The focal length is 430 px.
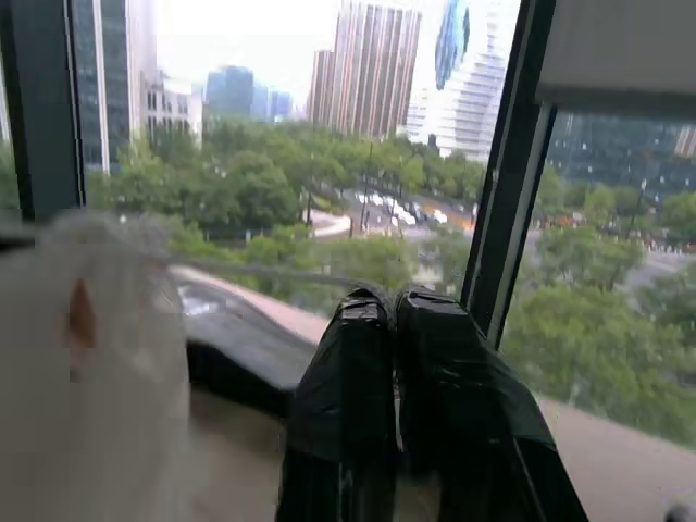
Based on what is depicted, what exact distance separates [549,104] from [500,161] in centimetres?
11.0

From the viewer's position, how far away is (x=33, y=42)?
875 millimetres

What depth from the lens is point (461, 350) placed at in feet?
0.22

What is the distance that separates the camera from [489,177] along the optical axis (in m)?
0.75

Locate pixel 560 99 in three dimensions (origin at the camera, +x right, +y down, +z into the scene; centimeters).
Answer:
(32.8, -24.4, 64.2)

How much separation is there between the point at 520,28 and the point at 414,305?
75.5cm

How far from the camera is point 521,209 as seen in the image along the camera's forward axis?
29.01 inches

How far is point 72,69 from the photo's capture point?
3.018 feet

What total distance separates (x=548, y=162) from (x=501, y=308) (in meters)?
0.26

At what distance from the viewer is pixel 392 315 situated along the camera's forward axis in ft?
0.30

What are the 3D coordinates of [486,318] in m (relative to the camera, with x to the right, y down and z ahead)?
(0.264, 0.102, 0.786)

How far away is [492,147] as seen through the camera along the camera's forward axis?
29.26 inches

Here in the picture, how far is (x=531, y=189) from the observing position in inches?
29.08
